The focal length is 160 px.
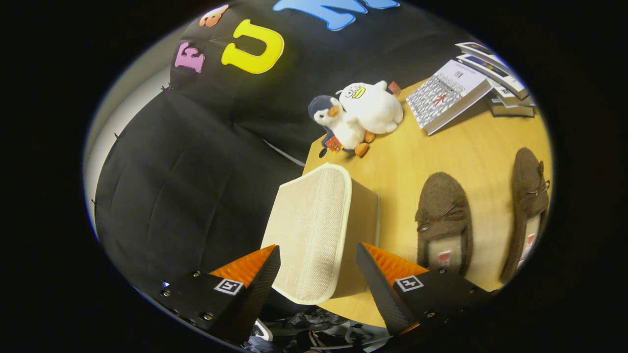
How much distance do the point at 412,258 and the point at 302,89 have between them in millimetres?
764

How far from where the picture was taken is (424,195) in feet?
0.708

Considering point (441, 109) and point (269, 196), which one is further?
point (269, 196)

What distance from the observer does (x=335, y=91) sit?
1.843 ft

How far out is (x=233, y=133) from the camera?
950mm

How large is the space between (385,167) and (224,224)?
0.918 meters

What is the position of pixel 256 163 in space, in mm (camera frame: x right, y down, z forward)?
(-428, -155, 1030)

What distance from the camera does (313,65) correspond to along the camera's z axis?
453mm

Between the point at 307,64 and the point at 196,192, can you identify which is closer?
the point at 307,64

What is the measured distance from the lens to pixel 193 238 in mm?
657

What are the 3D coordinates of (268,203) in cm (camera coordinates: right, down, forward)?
(-34.2, 15.7, 103.2)

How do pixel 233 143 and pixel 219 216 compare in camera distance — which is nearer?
pixel 219 216

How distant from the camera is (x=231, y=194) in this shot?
2.931 ft

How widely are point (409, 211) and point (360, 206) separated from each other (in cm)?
10.9

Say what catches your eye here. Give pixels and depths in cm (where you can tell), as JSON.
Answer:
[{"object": "wooden table", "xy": [431, 152], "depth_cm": 29.1}, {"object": "beige fabric storage box", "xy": [319, 230]}]

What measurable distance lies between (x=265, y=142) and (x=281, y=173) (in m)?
0.287

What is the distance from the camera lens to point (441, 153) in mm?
268

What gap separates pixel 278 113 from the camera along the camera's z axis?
786 millimetres
